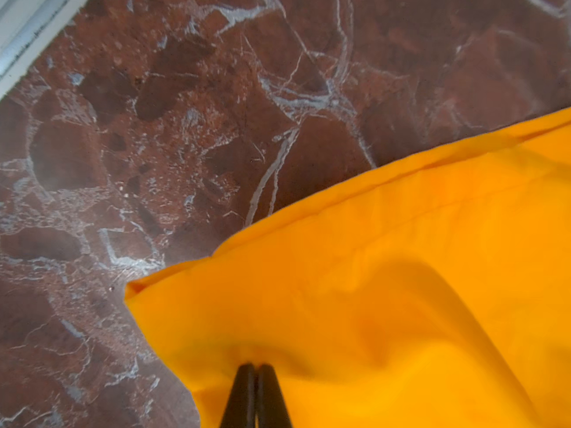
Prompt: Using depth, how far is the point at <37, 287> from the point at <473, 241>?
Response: 218 mm

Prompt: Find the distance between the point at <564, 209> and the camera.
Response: 151 mm

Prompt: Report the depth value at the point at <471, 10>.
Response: 147 mm

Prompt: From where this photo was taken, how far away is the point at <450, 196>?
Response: 148 mm

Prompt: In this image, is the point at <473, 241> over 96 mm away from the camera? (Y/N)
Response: Y

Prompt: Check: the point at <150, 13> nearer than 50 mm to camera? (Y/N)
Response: N

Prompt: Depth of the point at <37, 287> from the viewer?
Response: 141 mm

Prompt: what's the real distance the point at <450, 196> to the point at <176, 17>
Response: 151 mm

